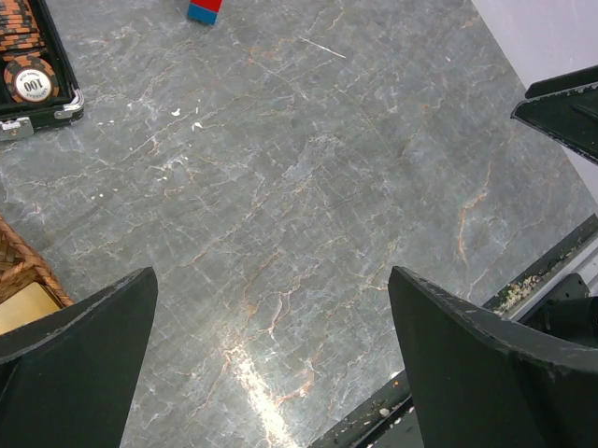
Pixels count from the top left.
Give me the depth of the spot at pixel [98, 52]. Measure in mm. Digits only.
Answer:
397
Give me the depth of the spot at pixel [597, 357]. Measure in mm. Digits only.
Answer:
71
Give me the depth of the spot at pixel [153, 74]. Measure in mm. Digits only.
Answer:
417
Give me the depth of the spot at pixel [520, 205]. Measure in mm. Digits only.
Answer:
609
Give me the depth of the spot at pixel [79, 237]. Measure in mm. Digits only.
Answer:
338
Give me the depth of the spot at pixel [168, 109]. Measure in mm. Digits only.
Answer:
411
